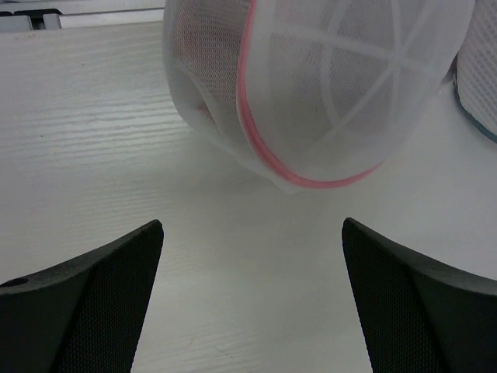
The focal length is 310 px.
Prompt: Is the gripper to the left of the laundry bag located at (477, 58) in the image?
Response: Yes.

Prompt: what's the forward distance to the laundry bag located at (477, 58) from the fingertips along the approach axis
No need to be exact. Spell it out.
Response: Thirteen centimetres.

